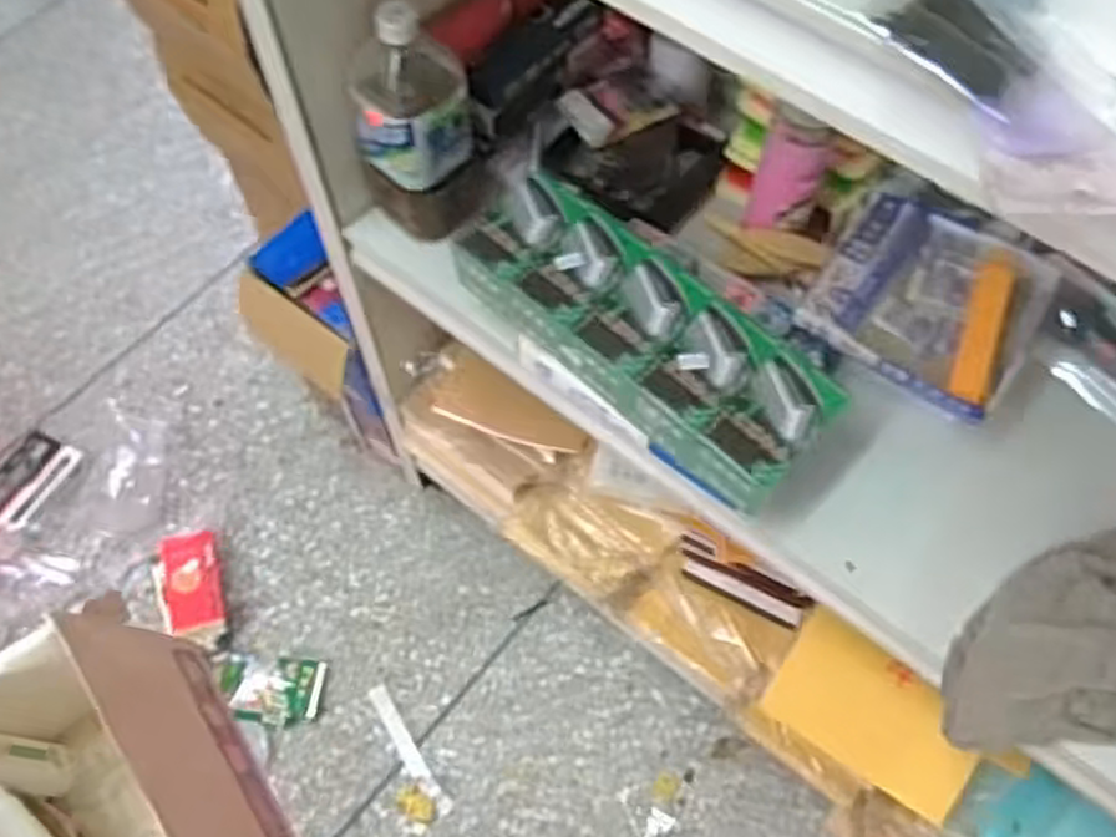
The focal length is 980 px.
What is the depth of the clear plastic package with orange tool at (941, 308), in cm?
77.4
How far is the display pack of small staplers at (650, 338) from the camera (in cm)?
78.0
